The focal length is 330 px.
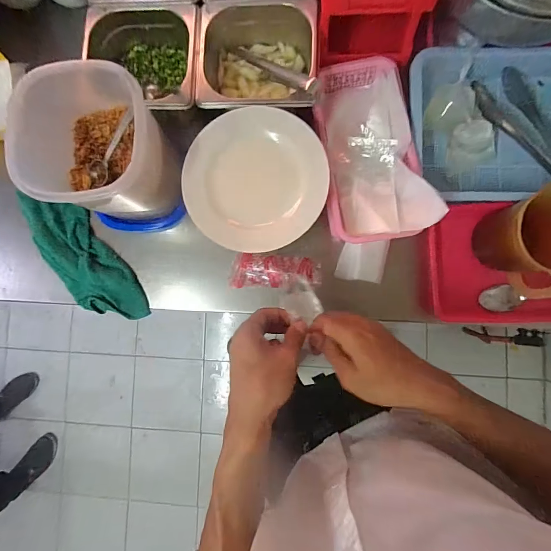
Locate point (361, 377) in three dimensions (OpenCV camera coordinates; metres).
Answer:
(0.087, 0.104, 0.346)

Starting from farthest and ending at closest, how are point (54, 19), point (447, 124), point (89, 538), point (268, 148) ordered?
point (89, 538) > point (54, 19) > point (447, 124) > point (268, 148)

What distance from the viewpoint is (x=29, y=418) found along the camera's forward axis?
1503 mm

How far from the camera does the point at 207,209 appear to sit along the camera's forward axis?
1.510 ft

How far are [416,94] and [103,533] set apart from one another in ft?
6.117

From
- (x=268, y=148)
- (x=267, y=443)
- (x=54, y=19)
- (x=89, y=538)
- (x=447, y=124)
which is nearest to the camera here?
(x=267, y=443)

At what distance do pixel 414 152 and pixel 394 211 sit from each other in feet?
0.285

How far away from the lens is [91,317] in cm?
147.2

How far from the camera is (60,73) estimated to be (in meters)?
0.420

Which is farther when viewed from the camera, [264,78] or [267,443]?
[264,78]

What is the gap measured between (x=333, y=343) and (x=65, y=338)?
150.6cm

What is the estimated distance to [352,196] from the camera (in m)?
0.507

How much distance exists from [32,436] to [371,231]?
1.800 metres

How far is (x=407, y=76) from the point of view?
50.2 centimetres

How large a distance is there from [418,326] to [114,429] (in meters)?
1.319

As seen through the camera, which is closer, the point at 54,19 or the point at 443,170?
the point at 443,170

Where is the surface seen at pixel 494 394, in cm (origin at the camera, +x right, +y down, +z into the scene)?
(88.6, 48.2, 139.1)

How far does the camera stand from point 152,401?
144.3 centimetres

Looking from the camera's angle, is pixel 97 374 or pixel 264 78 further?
pixel 97 374

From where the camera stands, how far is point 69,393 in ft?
4.607

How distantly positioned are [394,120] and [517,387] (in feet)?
4.250

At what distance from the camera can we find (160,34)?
0.540 meters

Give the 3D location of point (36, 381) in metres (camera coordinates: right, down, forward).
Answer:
(-1.047, 0.462, 1.459)
